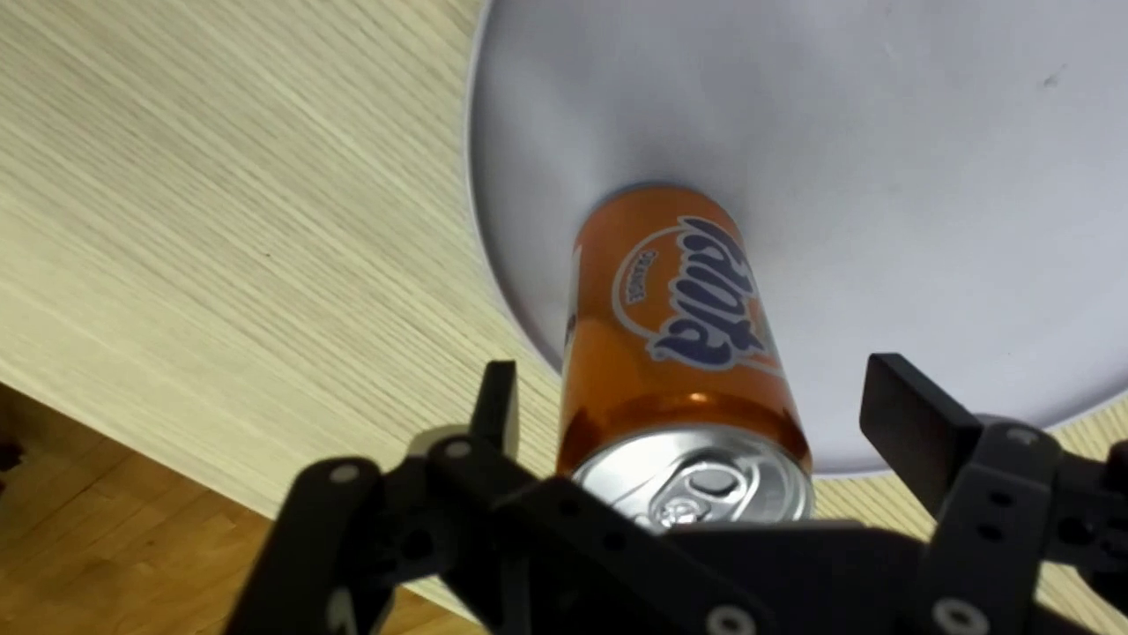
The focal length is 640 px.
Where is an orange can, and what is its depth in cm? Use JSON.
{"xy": [683, 444], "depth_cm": 12.8}
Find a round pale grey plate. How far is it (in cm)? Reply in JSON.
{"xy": [899, 130], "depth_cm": 19.3}
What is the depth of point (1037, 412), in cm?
24.8
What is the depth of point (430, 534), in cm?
10.8
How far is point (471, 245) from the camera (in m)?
0.224
